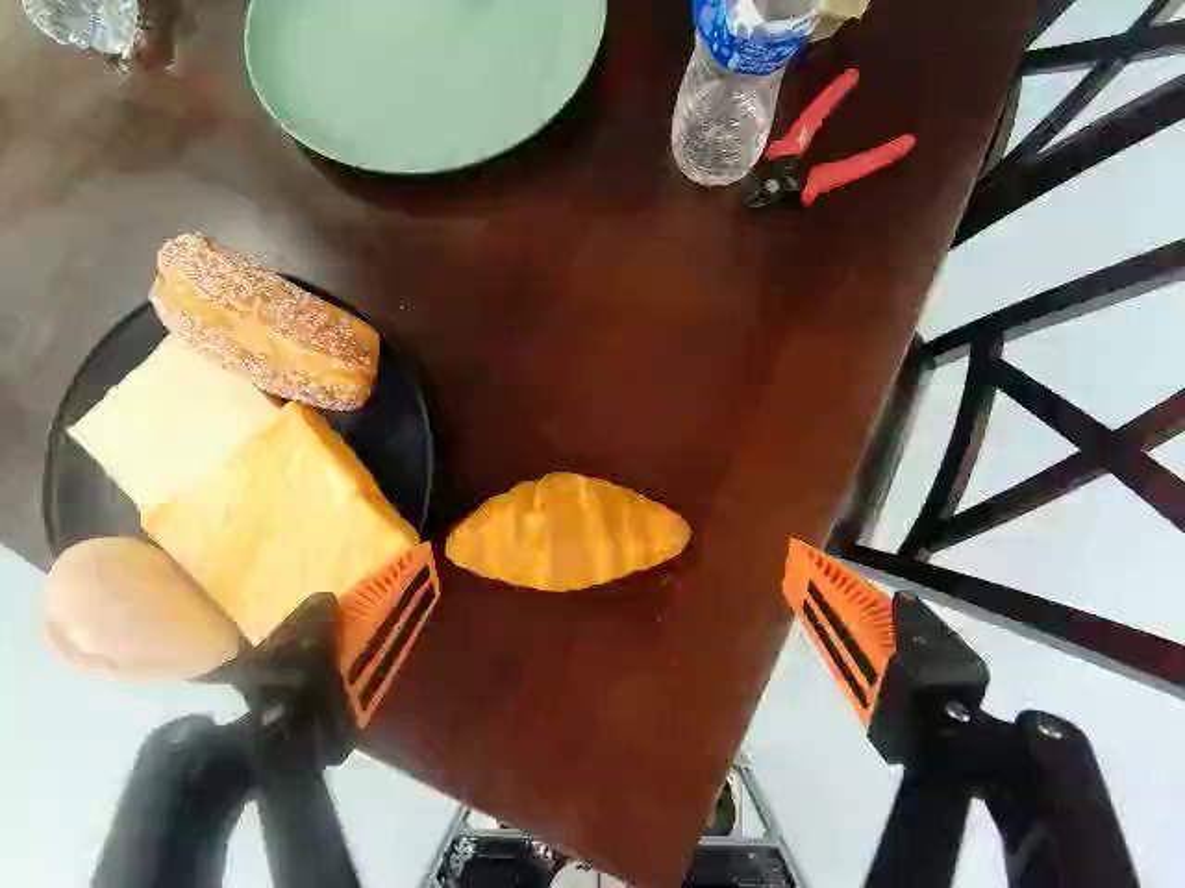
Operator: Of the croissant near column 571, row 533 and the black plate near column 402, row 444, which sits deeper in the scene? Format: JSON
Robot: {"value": "black plate"}
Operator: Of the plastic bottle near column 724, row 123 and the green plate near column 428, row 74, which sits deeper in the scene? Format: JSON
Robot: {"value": "green plate"}
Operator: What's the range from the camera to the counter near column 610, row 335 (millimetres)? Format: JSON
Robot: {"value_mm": 295}
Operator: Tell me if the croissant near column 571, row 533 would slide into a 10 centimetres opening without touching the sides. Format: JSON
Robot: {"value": true}
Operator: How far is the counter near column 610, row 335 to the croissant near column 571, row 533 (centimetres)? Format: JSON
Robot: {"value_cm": 14}
